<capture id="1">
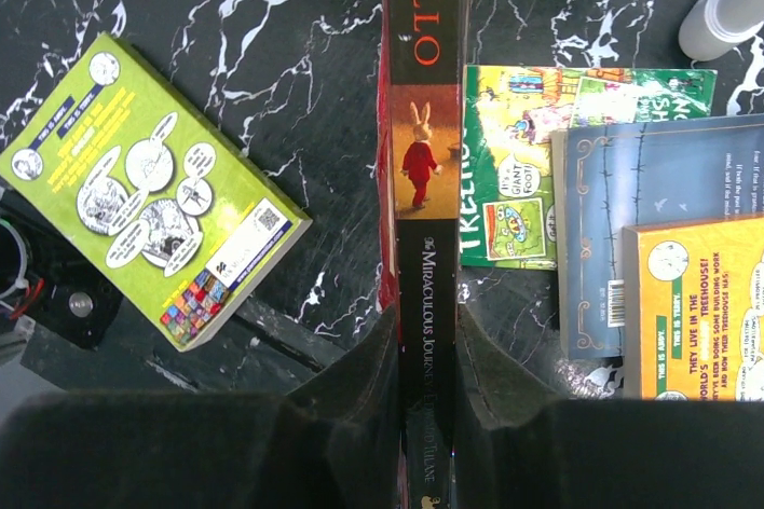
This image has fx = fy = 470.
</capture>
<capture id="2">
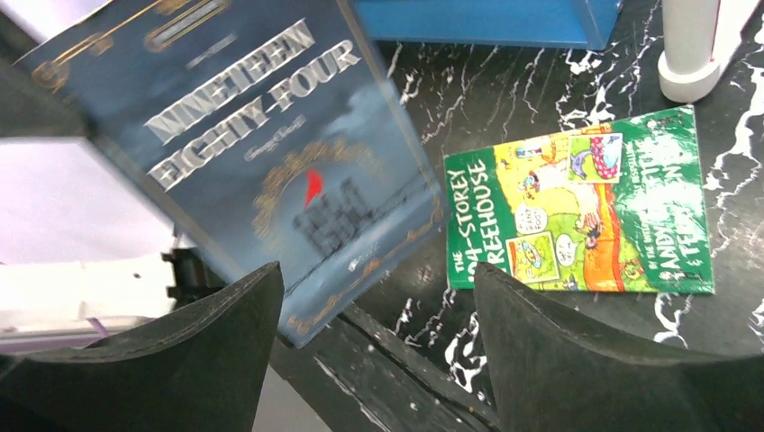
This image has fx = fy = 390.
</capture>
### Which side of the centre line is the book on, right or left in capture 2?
right

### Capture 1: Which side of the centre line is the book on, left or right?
left

